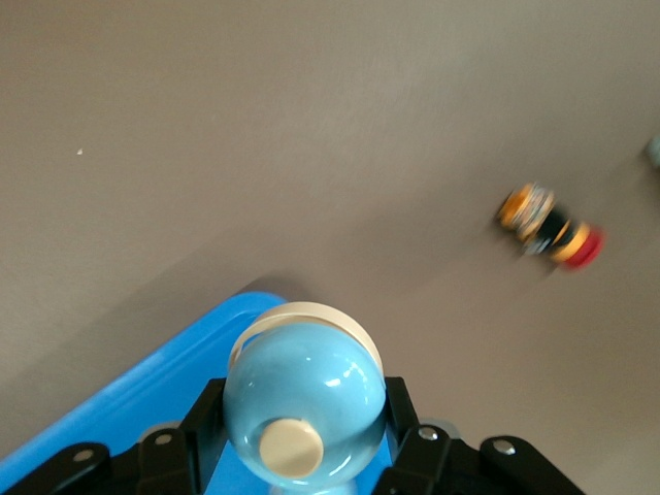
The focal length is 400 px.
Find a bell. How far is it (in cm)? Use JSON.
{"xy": [301, 392], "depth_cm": 12.2}
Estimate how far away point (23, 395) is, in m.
0.295
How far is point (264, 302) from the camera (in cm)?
28.3
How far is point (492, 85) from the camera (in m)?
0.327
